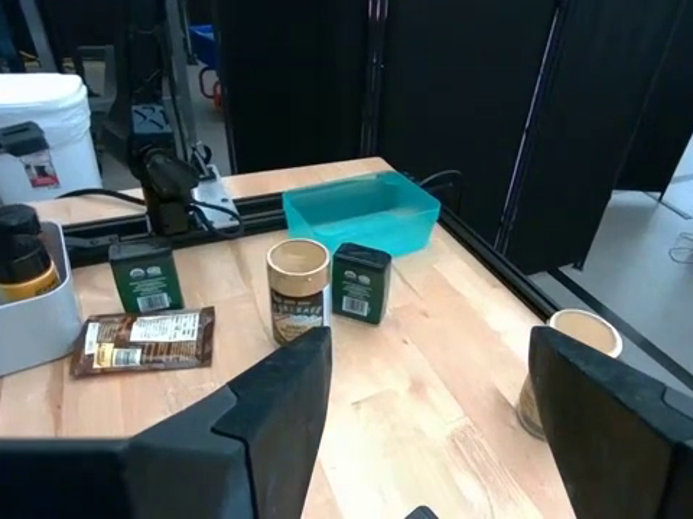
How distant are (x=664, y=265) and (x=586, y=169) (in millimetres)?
831

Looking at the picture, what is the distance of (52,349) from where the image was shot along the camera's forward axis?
0.459 meters

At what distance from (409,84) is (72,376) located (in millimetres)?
1114

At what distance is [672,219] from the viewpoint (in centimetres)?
245.2

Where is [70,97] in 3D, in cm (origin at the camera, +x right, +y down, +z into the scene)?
(-98.1, -57.9, 174.2)

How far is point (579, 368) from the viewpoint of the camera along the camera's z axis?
0.078 meters

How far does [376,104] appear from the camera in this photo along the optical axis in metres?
1.297

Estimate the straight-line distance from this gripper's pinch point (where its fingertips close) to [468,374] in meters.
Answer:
0.386

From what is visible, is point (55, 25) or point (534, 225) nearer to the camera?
point (534, 225)

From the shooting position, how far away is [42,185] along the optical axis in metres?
1.848

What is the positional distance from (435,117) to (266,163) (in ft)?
1.821

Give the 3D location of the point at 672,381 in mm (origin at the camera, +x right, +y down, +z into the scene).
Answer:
(1123, 421, 1509)

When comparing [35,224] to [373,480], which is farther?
[35,224]

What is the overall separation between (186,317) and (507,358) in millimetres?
344

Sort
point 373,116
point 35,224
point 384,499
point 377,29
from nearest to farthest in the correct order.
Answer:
point 384,499
point 35,224
point 377,29
point 373,116

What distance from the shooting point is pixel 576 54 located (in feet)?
4.495

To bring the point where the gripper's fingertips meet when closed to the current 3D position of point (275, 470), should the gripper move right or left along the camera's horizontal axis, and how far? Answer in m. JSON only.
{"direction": "left", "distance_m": 0.030}

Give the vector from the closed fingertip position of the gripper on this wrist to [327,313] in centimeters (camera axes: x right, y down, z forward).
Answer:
(-3.8, 3.4, 35.3)

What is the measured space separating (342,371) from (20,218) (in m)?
0.330

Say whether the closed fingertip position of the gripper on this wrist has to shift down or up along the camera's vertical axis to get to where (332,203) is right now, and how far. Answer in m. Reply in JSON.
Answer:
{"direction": "up", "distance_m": 0.097}

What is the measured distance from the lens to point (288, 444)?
0.075 meters

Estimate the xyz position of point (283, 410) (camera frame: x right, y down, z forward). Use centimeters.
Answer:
(-0.9, 2.3, 7.2)

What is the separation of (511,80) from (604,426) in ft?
4.861

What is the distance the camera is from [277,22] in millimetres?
1264

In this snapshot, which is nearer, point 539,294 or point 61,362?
point 61,362

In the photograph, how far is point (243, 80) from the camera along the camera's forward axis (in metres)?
1.393

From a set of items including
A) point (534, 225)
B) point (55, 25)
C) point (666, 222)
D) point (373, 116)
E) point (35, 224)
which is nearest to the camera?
point (35, 224)
